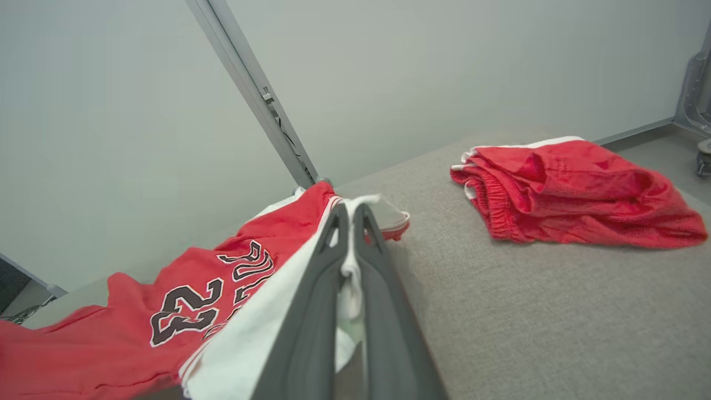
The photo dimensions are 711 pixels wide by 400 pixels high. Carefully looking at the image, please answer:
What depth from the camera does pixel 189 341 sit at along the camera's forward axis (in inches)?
10.04

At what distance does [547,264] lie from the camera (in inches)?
8.75

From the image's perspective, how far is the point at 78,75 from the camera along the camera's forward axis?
0.55m

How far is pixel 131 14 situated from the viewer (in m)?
0.50

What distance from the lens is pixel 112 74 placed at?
0.56 meters

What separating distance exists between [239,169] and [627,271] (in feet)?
2.40

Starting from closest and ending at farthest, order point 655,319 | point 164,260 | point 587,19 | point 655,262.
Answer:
1. point 655,319
2. point 655,262
3. point 164,260
4. point 587,19

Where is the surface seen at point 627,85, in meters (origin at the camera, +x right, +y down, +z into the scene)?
(0.677, -0.275, 0.638)

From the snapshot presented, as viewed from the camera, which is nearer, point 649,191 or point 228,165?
point 649,191

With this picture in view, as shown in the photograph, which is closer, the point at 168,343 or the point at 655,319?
the point at 655,319

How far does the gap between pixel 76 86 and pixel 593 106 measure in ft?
3.98

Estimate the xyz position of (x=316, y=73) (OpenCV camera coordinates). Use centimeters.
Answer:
(-8.1, -27.1, 59.7)

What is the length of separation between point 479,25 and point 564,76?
0.831 feet

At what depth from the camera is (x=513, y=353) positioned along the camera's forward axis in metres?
0.18

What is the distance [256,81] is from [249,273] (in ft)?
1.49

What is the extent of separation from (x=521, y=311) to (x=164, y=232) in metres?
0.92

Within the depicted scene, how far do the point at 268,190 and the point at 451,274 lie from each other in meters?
0.61

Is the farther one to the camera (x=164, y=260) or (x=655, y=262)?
(x=164, y=260)

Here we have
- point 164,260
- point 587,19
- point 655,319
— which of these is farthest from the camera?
point 587,19

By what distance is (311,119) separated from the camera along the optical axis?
653 millimetres

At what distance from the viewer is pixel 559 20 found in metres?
0.56

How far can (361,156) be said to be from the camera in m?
0.72

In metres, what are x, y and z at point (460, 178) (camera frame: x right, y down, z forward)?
(0.129, -0.022, 0.329)
